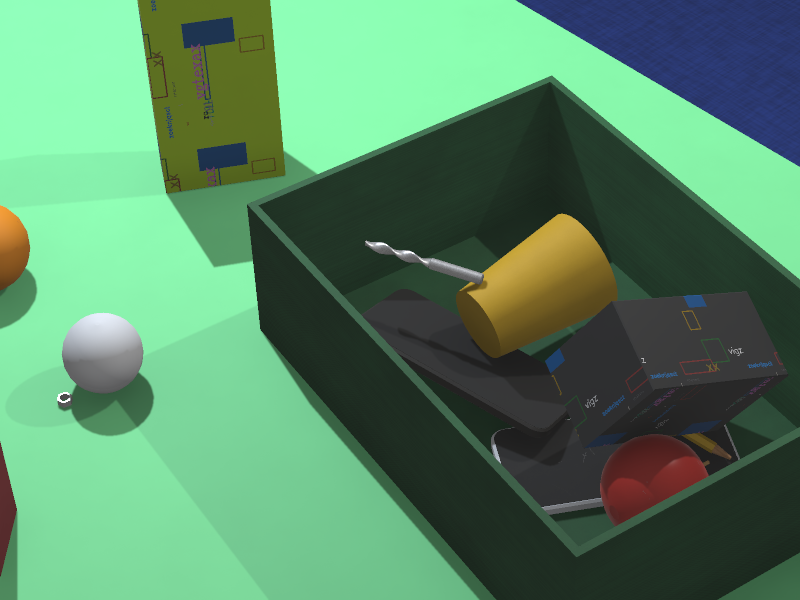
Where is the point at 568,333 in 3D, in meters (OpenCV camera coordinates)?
(0.122, 0.024, 1.410)

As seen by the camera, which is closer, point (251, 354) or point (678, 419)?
point (678, 419)

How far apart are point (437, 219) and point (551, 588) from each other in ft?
1.265

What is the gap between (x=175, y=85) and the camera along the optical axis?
4.844 ft

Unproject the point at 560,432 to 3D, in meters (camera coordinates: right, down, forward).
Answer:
(0.109, 0.090, 1.327)

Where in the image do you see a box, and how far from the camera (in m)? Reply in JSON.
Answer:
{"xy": [664, 367], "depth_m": 1.202}

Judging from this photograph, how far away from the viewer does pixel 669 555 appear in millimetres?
1165

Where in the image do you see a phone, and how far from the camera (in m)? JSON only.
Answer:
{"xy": [467, 365], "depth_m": 1.344}

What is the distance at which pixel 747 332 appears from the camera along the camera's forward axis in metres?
1.263

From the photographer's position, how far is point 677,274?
139.1 centimetres

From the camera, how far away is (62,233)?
151.3 cm

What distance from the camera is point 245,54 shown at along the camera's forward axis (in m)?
1.471

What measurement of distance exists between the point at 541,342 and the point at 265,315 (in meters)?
0.200

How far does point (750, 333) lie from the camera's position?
1.264 m

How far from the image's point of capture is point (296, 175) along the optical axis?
5.108 ft

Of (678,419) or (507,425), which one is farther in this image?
(507,425)

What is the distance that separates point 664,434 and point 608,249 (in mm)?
225

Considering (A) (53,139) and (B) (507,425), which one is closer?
(B) (507,425)

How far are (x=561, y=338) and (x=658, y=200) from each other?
4.82 inches
